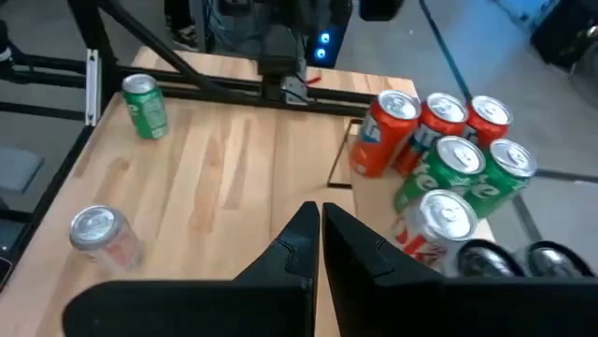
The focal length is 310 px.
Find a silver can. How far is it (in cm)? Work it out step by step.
Pixel: (103, 237)
Opposite edges: (95, 258), (123, 215)
Size in pixels = √((123 - 95)² + (258 - 215)²) = 51 px
Physical size ≈ 6.3 cm
Depth = focal length × physical size / size in pixels = 310 × 6.3 / 51 = 38.3 cm
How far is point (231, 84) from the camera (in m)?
0.743
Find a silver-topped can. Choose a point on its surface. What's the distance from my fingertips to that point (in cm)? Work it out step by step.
Where the fingertips would meet: pixel (326, 218), depth ≈ 10.9 cm
Silver-topped can: pixel (547, 258), depth ≈ 23.5 cm
Ahead = object depth - fingertip depth = 23.5 - 10.9 = 12.6 cm
Right of the fingertips ≈ 18.5 cm
Down from the fingertips ≈ 5.3 cm
Distance = √(ahead² + right² + down²) = √(12.6² + 18.5² + 5.3²) = 23.0 cm
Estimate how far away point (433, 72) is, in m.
2.502
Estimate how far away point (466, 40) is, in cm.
293.2
